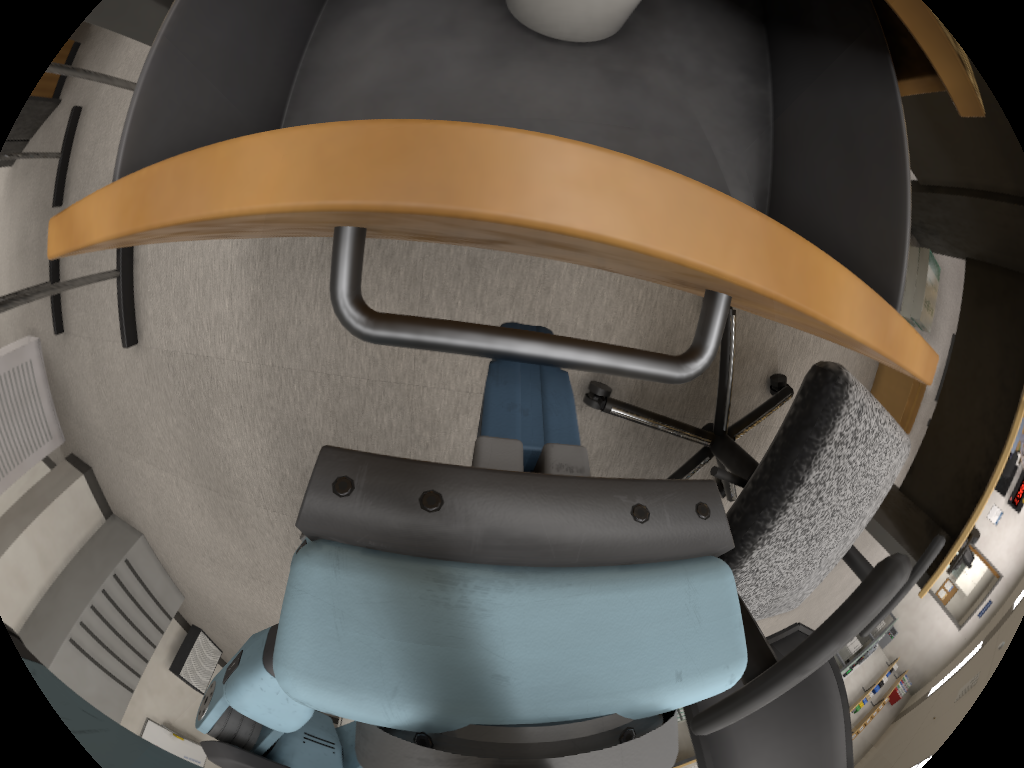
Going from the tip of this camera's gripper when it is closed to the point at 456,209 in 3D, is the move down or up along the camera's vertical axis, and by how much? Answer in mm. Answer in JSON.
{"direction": "up", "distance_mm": 18}

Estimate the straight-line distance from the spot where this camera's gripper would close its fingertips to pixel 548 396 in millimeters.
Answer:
40

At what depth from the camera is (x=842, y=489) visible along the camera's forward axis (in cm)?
29.6

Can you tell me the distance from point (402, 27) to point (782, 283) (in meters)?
0.240

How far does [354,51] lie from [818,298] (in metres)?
0.257

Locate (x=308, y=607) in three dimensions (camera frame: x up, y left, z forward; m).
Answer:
(-0.037, 0.034, 0.040)

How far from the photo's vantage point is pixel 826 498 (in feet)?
0.967

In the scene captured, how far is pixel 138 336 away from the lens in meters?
0.597

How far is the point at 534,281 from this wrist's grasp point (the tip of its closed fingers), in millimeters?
564

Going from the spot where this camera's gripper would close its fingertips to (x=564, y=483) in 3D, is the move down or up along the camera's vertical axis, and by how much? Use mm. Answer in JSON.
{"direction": "down", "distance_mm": 29}

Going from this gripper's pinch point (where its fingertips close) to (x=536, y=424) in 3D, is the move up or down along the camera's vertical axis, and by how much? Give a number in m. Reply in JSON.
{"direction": "down", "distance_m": 0.019}

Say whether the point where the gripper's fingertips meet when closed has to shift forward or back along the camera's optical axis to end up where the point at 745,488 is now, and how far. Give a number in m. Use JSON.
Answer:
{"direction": "forward", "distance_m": 0.214}

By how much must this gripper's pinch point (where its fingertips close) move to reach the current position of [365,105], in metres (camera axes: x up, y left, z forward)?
(0.153, 0.087, 0.005)

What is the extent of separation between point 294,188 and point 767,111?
29.6 centimetres

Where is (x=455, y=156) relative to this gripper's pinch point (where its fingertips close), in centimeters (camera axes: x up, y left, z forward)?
(2.7, 1.1, -8.8)

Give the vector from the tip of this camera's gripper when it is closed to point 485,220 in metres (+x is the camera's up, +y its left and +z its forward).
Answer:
(0.017, 0.007, -0.082)

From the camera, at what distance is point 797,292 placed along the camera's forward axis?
54mm

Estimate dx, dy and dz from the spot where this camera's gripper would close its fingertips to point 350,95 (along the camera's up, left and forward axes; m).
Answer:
(0.162, 0.097, 0.001)

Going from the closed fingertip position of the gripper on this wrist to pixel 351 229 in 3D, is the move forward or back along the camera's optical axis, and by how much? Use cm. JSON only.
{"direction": "back", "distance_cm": 5.0}

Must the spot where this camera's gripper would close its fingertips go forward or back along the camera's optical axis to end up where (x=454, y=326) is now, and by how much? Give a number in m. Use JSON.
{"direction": "back", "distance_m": 0.036}
